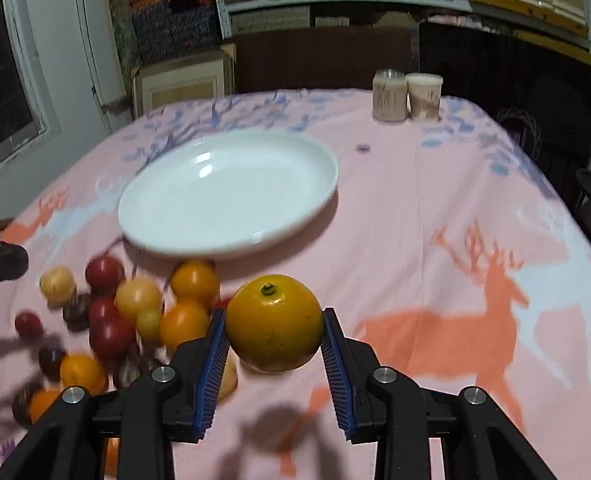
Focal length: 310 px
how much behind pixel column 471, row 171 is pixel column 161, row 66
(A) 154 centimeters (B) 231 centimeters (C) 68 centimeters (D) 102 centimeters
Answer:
(D) 102 centimeters
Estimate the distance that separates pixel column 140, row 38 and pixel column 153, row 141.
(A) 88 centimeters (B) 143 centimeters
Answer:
(B) 143 centimeters
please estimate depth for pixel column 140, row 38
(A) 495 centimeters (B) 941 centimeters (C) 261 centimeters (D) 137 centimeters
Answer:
(D) 137 centimeters
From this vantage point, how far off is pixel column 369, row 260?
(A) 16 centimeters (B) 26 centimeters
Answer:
(B) 26 centimeters
